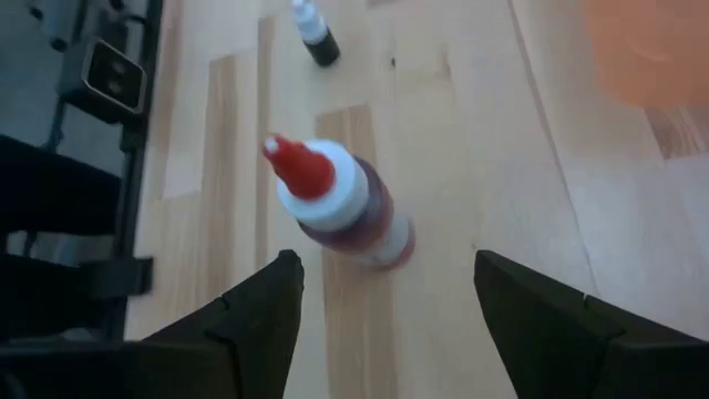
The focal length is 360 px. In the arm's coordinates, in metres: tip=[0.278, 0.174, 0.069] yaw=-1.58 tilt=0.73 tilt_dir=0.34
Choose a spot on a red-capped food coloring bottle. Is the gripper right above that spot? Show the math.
Red-capped food coloring bottle: pixel (330, 188)
Spot straight below the gripper: (424, 286)
Offset right in the picture ≈ -0.017 m
Offset up in the picture ≈ 0.023 m
Picture right, in the arm's axes = (cos(yaw), sin(yaw)) = (cos(-1.58), sin(-1.58)) = (-0.009, -1.000)
Picture up, in the arm's axes = (-sin(yaw), cos(yaw)) = (1.000, -0.009)
Move = offset right * picture right + offset up * picture up = -0.017 * (-0.009, -1.000) + 0.023 * (1.000, -0.009) = (0.023, 0.017) m
New position = tip + move = (0.278, 0.174) + (0.023, 0.017) = (0.301, 0.191) m
Distance to move = sqrt(0.023^2 + 0.017^2) = 0.029 m
Lined up (within 0.02 m)? 0.029 >= 0.02, so no
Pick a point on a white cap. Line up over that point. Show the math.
White cap: pixel (308, 21)
Spot straight below the gripper: (424, 286)
Offset right in the picture ≈ -0.054 m
Offset up in the picture ≈ 0.151 m
Picture right, in the arm's axes = (cos(yaw), sin(yaw)) = (cos(-1.58), sin(-1.58)) = (-0.009, -1.000)
Picture up, in the arm's axes = (-sin(yaw), cos(yaw)) = (1.000, -0.009)
Move = offset right * picture right + offset up * picture up = -0.054 * (-0.009, -1.000) + 0.151 * (1.000, -0.009) = (0.151, 0.053) m
New position = tip + move = (0.278, 0.174) + (0.151, 0.053) = (0.429, 0.227) m
Distance to move = sqrt(0.151^2 + 0.053^2) = 0.160 m
Lined up already (within 0.02 m)? 0.160 >= 0.02, so no
